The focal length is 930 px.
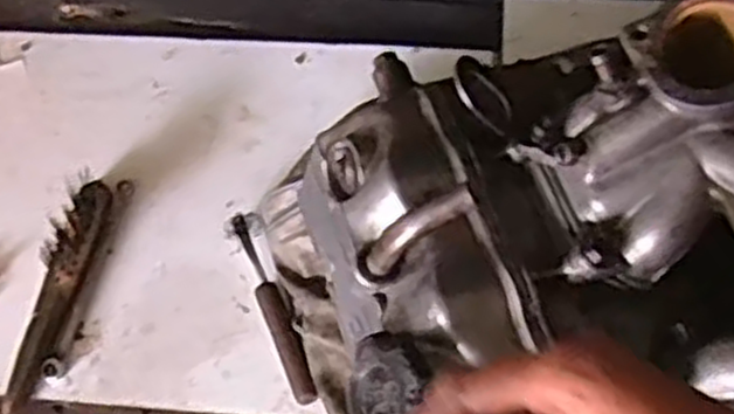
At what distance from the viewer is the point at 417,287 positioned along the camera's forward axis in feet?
1.515

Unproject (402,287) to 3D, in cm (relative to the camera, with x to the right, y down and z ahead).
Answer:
(1.8, 4.0, 46.9)

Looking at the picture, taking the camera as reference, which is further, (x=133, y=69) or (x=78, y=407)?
(x=133, y=69)

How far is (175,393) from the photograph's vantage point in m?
0.754

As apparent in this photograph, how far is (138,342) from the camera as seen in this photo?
77.5 cm

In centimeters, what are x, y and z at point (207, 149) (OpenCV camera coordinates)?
(-14.4, -5.3, 84.4)

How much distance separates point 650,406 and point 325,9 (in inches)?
27.39

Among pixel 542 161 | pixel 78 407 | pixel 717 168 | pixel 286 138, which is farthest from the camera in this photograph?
pixel 286 138

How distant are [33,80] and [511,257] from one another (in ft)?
1.973

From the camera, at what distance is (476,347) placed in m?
0.440

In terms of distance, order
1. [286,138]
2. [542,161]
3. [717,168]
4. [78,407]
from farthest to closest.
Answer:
[286,138] → [78,407] → [542,161] → [717,168]

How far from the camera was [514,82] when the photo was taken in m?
0.803

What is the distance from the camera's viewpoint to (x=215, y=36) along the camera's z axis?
901mm

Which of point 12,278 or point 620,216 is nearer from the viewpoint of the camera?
point 620,216

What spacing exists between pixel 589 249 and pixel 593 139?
0.178ft

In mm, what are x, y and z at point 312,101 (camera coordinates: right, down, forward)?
(-49, -97, 853)

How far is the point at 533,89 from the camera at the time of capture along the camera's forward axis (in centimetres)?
79.2

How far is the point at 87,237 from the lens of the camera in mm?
798

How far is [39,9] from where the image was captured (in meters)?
0.943

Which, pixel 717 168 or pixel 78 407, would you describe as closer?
pixel 717 168

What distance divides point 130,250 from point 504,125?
17.31 inches

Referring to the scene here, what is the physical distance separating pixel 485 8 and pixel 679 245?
19.85 inches

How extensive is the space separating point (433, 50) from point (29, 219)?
39.9 cm
